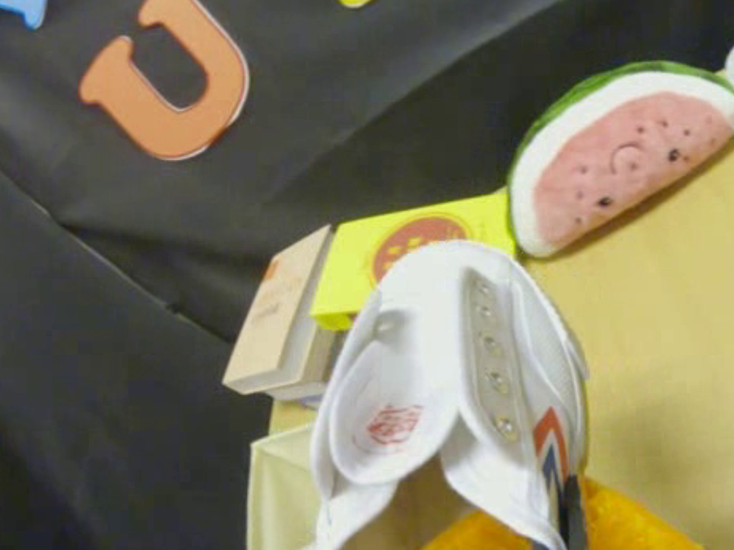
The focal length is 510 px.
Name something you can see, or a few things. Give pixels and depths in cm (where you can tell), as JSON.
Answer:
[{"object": "white high-top shoe", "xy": [451, 382]}, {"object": "open storage box", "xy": [278, 534], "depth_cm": 39.9}, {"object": "tan carton", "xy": [281, 313], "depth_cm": 72.5}, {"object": "plush watermelon slice", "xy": [617, 171], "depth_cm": 45.6}, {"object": "yellow box", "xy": [405, 236], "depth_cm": 65.5}]

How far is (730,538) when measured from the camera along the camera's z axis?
24.3 centimetres

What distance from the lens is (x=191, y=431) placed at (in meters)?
0.980

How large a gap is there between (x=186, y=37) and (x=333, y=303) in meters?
0.562

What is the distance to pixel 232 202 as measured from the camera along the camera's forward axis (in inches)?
36.61

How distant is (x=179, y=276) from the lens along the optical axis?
3.482 feet

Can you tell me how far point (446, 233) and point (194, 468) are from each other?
30.58 inches

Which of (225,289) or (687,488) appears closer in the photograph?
(687,488)

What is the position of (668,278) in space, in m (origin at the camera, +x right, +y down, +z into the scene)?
(0.288, 0.006, 0.432)

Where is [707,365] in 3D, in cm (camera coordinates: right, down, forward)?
(27.1, 9.2, 34.5)

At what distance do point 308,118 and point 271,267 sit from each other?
11.27 inches

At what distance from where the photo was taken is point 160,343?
1.021m

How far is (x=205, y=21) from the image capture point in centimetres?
70.8

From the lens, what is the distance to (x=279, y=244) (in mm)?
980

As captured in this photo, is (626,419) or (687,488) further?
(626,419)

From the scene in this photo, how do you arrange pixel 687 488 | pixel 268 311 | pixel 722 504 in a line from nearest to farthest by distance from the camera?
pixel 722 504 → pixel 687 488 → pixel 268 311

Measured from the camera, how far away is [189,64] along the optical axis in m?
0.764

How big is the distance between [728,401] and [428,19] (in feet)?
2.213
